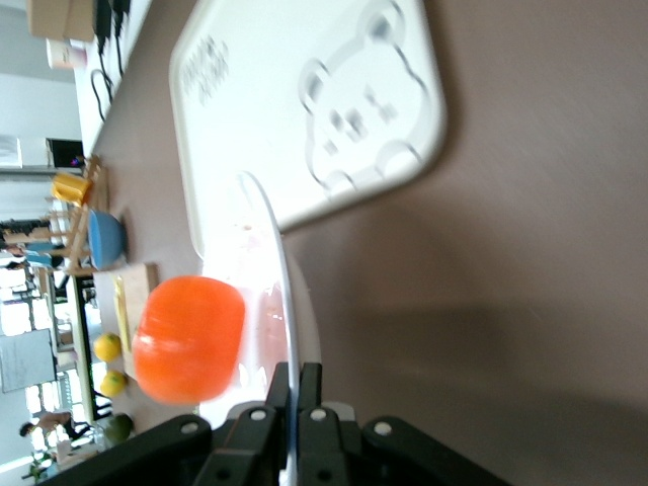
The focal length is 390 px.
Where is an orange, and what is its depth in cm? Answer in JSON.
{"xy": [187, 336], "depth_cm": 19.3}
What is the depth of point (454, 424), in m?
0.224
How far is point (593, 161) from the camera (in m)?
0.159
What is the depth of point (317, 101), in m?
0.290
